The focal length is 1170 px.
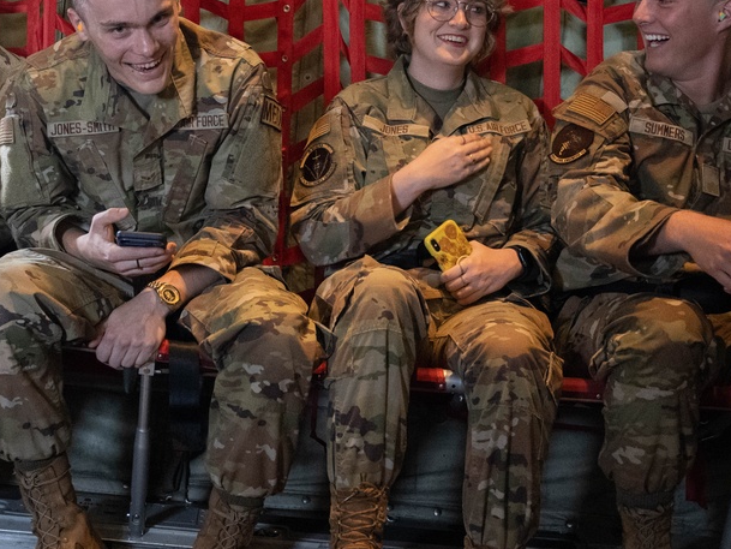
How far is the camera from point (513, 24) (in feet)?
11.7

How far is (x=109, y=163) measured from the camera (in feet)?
9.82

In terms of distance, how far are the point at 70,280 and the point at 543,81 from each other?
1.55m

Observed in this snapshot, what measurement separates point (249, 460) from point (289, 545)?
366 mm

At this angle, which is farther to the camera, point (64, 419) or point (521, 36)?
point (521, 36)

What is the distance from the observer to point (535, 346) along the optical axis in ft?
8.24

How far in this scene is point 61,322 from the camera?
2.65 m

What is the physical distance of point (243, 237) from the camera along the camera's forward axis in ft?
9.60

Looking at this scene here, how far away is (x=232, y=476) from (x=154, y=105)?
3.29 ft

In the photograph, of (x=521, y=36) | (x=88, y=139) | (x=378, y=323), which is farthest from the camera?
(x=521, y=36)

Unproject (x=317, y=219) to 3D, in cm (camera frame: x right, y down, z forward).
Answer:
(-12, -14, 296)

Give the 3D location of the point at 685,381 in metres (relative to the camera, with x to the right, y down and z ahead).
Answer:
(0.68, 0.23, 2.47)

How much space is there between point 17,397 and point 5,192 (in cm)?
63

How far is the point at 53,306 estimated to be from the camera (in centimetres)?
264

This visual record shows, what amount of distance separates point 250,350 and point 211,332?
0.13 m

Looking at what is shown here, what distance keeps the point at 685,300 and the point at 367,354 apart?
30.4 inches

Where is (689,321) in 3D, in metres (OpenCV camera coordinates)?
(0.71, 0.10, 2.54)

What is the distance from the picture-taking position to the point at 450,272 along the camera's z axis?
2823 millimetres

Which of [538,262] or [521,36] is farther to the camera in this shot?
[521,36]

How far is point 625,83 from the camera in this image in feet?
9.72

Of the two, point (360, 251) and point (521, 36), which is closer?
point (360, 251)

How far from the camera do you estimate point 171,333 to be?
288cm

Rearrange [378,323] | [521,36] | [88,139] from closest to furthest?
1. [378,323]
2. [88,139]
3. [521,36]
